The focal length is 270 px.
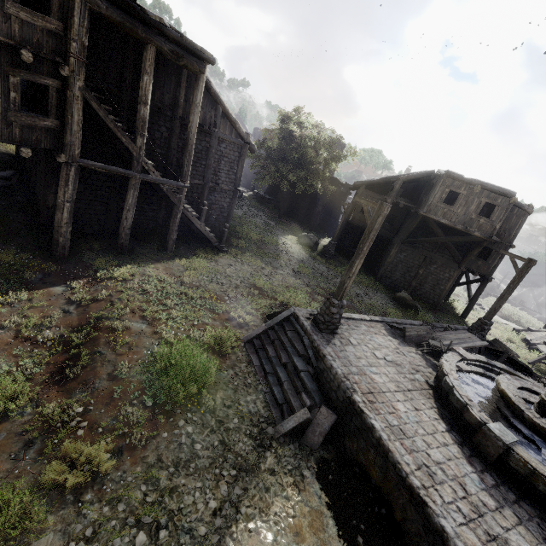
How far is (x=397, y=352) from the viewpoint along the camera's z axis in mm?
10406

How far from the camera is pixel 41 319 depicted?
8555 mm

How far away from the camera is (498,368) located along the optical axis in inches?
419

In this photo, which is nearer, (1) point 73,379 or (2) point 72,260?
(1) point 73,379

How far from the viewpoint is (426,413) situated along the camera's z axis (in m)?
7.78

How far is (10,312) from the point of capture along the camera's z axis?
8.30 metres

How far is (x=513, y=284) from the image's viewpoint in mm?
13367

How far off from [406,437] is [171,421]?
5744mm

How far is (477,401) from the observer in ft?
27.1

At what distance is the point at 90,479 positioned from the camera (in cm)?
513

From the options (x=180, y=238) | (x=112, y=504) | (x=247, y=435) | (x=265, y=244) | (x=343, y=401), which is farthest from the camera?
(x=265, y=244)

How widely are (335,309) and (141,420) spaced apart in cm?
656

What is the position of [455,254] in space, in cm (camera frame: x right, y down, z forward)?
(1402, -141, 2092)

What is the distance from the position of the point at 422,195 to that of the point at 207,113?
1663cm

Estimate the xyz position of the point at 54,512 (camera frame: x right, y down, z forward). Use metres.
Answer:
(-3.69, 4.03, 4.60)

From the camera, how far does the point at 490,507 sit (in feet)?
18.8

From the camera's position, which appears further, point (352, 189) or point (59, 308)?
point (352, 189)

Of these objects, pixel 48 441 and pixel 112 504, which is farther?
pixel 48 441

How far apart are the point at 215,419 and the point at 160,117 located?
13775mm

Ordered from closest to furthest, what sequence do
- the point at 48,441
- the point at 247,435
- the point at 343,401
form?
the point at 48,441 → the point at 247,435 → the point at 343,401

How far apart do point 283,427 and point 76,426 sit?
481cm

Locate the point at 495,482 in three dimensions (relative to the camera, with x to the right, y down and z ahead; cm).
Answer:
(519, 489, 638)

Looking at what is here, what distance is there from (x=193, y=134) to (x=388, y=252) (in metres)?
18.4
